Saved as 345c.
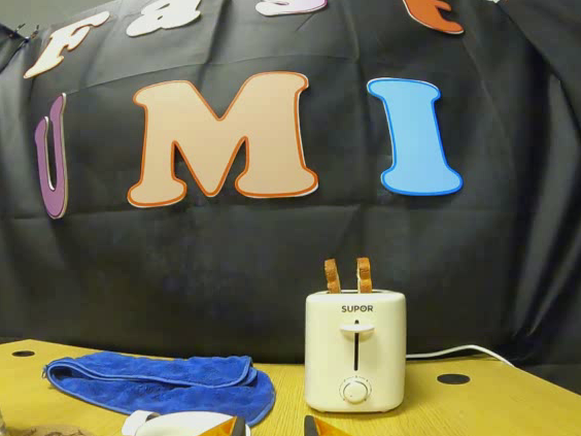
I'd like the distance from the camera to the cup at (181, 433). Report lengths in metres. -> 0.192 meters
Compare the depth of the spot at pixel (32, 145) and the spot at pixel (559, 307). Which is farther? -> the spot at pixel (32, 145)
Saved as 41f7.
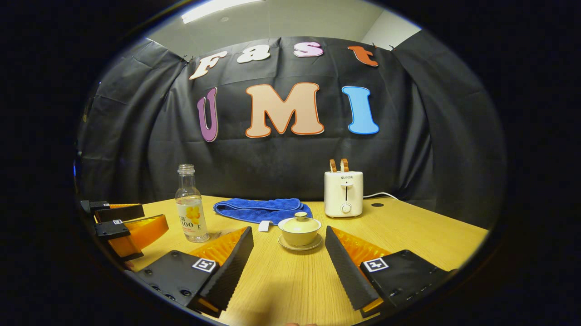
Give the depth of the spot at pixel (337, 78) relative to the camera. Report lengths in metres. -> 0.649 meters
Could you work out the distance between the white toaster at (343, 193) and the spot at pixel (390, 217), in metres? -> 0.200 meters
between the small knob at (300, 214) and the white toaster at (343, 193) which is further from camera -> the white toaster
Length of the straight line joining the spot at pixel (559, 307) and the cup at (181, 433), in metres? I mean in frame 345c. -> 0.748 meters
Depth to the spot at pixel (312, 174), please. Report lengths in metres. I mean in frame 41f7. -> 0.696 meters
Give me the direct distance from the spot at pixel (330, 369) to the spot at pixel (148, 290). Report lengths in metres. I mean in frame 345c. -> 0.451 meters
